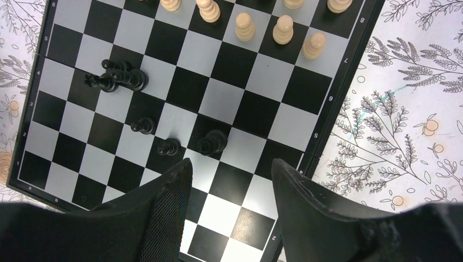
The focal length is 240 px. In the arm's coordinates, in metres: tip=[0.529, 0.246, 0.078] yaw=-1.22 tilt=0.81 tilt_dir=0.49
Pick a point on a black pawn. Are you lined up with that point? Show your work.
Black pawn: pixel (213, 143)
Where the gripper would land if lowered vertically: (242, 150)
Gap right in the image ≈ -0.022 m
Gap up in the image ≈ 0.008 m
Image right, in the arm's axes = (cos(yaw), sin(yaw)) = (cos(-1.22), sin(-1.22)) = (0.344, -0.939)
Image up, in the arm's axes = (-sin(yaw), cos(yaw)) = (0.939, 0.344)
Move = gap right · image right + gap up · image up = -0.022 · (0.344, -0.939) + 0.008 · (0.939, 0.344) = (0.000, 0.023) m
New position = tip + move = (0.529, 0.246) + (0.000, 0.023) = (0.529, 0.269) m
Distance to move = √(0.000² + 0.023²) = 0.023 m
Lined up (within 0.02 m)? 0.023 ≥ 0.02, so no
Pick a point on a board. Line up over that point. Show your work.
Board: pixel (245, 88)
Where the gripper would land if lowered vertically: (242, 150)
Gap right in the image ≈ 0.002 m
Gap up in the image ≈ 0.052 m
Image right, in the arm's axes = (cos(yaw), sin(yaw)) = (cos(-1.22), sin(-1.22)) = (0.344, -0.939)
Image up, in the arm's axes = (-sin(yaw), cos(yaw)) = (0.939, 0.344)
Move = gap right · image right + gap up · image up = 0.002 · (0.344, -0.939) + 0.052 · (0.939, 0.344) = (0.050, 0.016) m
New position = tip + move = (0.529, 0.246) + (0.050, 0.016) = (0.579, 0.262) m
Distance to move = √(0.050² + 0.016²) = 0.052 m
Lined up before moving (within 0.02 m)? 0.052 ≥ 0.02, so no
